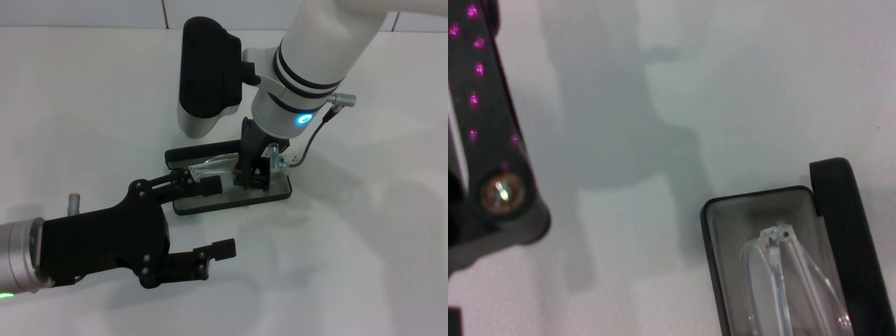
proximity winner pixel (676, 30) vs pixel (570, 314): Pixel (570, 314).
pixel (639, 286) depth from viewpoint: 22.5 cm.
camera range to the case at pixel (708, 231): 23.5 cm.
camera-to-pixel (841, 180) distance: 18.2 cm.
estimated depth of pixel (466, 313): 21.0 cm.
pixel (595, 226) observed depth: 23.0 cm.
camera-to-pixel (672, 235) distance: 23.5 cm.
